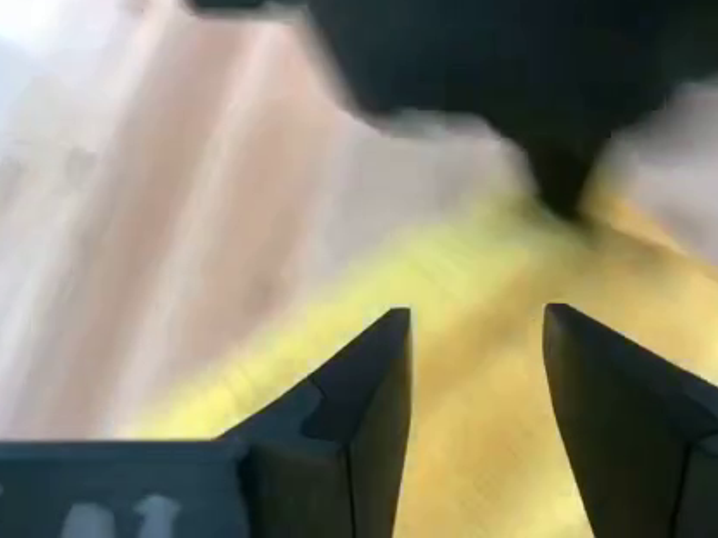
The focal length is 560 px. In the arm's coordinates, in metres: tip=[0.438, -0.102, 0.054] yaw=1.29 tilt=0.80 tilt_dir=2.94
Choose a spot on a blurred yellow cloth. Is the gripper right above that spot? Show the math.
Blurred yellow cloth: pixel (453, 314)
Where the gripper would land: (474, 388)
Offset right in the image ≈ -0.006 m
Offset up in the image ≈ 0.022 m
Image right, in the arm's axes = (cos(yaw), sin(yaw)) = (cos(1.29), sin(1.29)) = (0.277, 0.961)
Image up, in the arm's axes = (-sin(yaw), cos(yaw)) = (-0.961, 0.277)
Move = offset right × image right + offset up × image up = -0.006 × (0.277, 0.961) + 0.022 × (-0.961, 0.277) = (-0.023, 0.000) m
Goal = tip + move = (0.438, -0.102) + (-0.023, 0.000) = (0.415, -0.102) m
Length of the move = √((-0.023)² + 0.000²) = 0.023 m
Lined up (within 0.02 m)? 0.023 ≥ 0.02, so no
